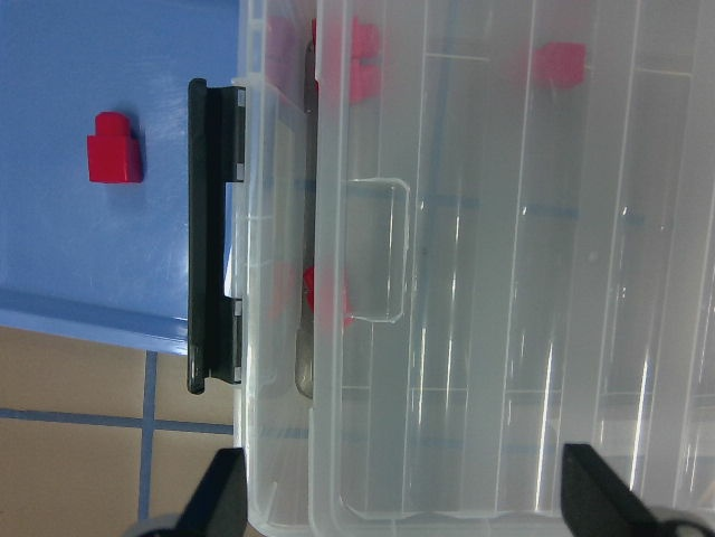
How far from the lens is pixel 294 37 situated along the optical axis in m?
0.363

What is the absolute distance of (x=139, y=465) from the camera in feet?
1.614

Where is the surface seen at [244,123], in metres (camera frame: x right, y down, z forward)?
(-0.065, -0.082, 0.290)

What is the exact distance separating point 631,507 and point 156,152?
436mm

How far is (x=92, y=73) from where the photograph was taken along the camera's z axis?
43.4 centimetres

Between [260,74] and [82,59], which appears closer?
[260,74]

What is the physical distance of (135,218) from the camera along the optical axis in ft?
1.486

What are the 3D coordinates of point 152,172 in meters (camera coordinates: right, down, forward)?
(-0.180, -0.085, 0.448)

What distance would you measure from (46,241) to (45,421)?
0.169 meters

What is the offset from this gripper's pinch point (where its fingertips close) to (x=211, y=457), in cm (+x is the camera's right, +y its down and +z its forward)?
(-15.4, 12.0, 33.5)

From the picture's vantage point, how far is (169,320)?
46.3 cm

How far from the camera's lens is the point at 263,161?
297mm

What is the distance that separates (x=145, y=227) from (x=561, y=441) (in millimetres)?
368

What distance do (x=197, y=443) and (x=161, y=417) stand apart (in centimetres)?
4.1

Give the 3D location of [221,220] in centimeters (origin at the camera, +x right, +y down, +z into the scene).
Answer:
(-7.9, -2.8, 29.4)

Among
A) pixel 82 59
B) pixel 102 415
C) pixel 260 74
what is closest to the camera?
pixel 260 74

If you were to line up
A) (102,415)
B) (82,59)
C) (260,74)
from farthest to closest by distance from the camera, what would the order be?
(102,415)
(82,59)
(260,74)

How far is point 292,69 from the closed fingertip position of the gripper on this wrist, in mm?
293

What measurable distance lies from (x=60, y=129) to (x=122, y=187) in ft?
0.226

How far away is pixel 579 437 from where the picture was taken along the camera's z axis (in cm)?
31.4

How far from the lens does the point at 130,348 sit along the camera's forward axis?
0.472 metres

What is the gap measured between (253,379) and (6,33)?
0.367 m

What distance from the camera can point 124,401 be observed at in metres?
0.481

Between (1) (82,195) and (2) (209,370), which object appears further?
(1) (82,195)

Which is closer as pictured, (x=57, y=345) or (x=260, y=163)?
(x=260, y=163)

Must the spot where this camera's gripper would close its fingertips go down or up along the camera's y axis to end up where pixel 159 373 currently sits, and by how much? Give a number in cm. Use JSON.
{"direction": "down", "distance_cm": 3.7}

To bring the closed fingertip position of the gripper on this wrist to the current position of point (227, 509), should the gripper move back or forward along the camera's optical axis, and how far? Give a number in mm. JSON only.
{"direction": "back", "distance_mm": 34}
